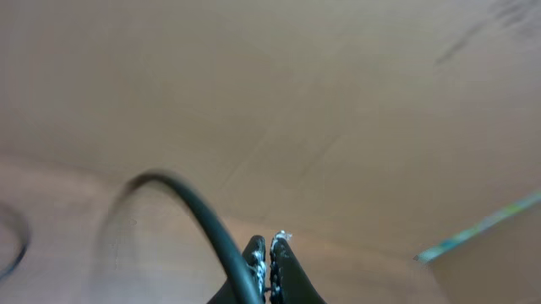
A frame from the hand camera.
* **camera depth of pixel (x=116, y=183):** 52.7 centimeters
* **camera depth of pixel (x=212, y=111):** 46.9 centimeters
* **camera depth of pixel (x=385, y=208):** 75.3 centimeters
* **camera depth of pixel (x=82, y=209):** 47.7 centimeters
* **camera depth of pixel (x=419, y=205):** 77.8 centimeters
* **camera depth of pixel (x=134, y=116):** 44.9 centimeters
